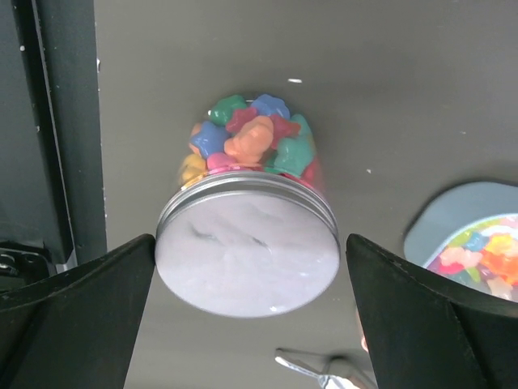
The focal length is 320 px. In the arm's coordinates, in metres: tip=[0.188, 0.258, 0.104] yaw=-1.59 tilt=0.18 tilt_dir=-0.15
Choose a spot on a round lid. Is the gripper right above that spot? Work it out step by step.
Round lid: at (239, 254)
Going straight down, the gripper lands at: (251, 240)
Offset right in the image: about -0.004 m
Offset up in the image: about 0.002 m
Image right, in the arm's axes = (cos(yaw), sin(yaw)) = (cos(-1.59), sin(-1.59)) = (-0.019, -1.000)
Image up, in the arm's axes = (-sin(yaw), cos(yaw)) = (1.000, -0.019)
Move = offset right * image right + offset up * image up = -0.004 * (-0.019, -1.000) + 0.002 * (1.000, -0.019) = (0.002, 0.004) m
Goal = tip + move = (0.188, 0.258) + (0.002, 0.004) = (0.190, 0.262) m
Length of the move = sqrt(0.002^2 + 0.004^2) = 0.004 m
Lined up (within 0.02 m)? 0.004 < 0.02, so yes
